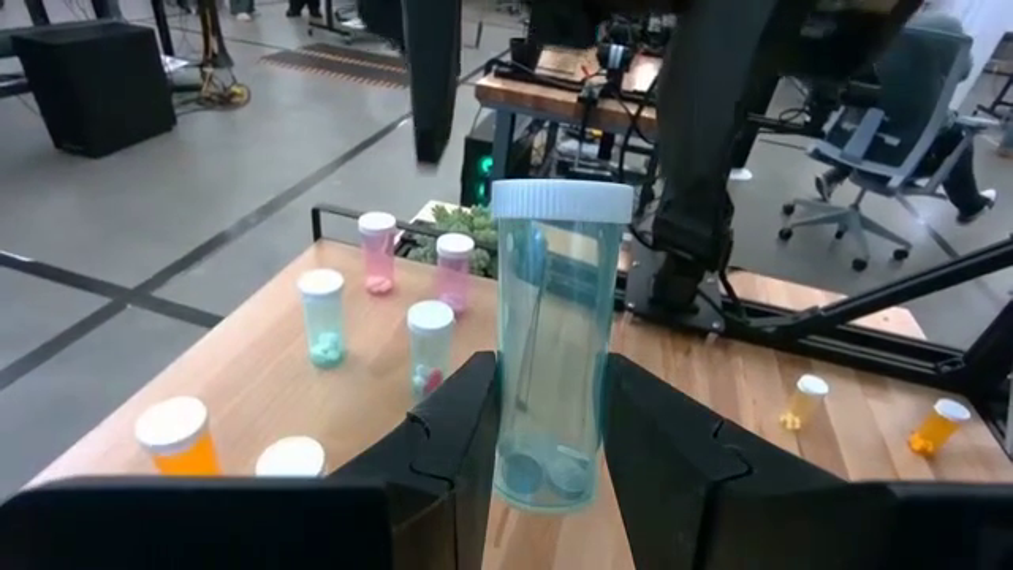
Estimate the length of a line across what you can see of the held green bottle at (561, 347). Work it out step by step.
Real span ≈ 6.5 cm
Endpoints: (561, 179), (561, 510)
Apparent span = 510 − 179 = 331 px
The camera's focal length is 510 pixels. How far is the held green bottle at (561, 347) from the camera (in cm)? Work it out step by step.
Distance = focal length × real span ÷ apparent span = 510 × 6.5 ÷ 331 = 10.0 cm
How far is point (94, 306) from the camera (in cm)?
175.9
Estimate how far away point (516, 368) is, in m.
0.101
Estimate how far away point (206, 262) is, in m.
2.035
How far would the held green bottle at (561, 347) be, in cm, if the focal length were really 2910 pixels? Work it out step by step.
Distance = focal length × real span ÷ apparent span = 2910 × 6.5 ÷ 331 = 57.1 cm
